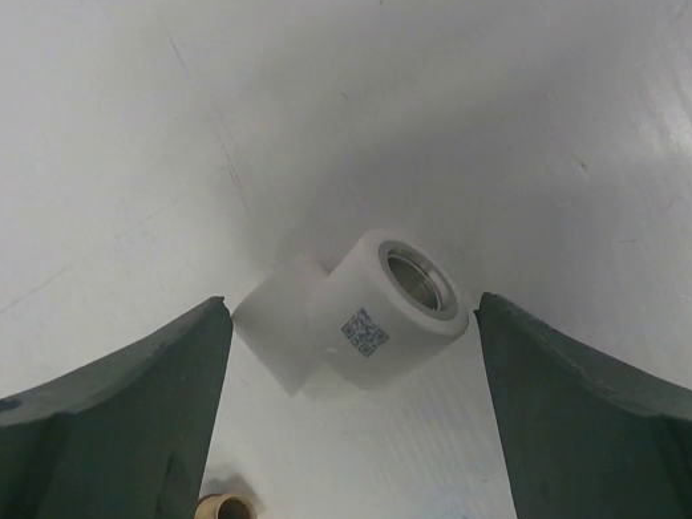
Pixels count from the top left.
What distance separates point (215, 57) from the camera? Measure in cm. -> 17.3 centimeters
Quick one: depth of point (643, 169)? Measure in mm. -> 129 millimeters
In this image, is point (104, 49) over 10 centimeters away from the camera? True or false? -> true
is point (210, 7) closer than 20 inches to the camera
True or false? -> true
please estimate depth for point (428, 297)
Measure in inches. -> 5.8 inches
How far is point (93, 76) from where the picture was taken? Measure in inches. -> 7.8 inches
